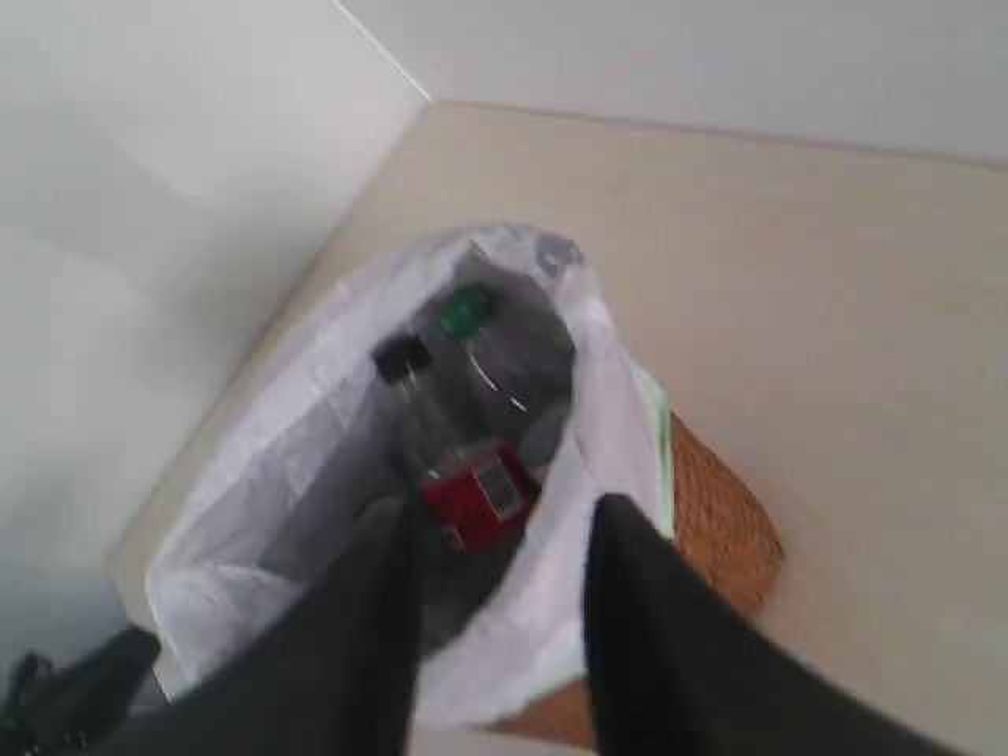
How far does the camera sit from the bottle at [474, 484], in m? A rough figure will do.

approximately 0.44 m

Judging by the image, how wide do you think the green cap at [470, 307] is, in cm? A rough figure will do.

approximately 2 cm

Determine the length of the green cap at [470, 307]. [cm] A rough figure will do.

approximately 3 cm

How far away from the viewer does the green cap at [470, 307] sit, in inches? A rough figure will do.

approximately 17 in

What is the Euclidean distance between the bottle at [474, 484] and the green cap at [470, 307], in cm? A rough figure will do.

approximately 10 cm

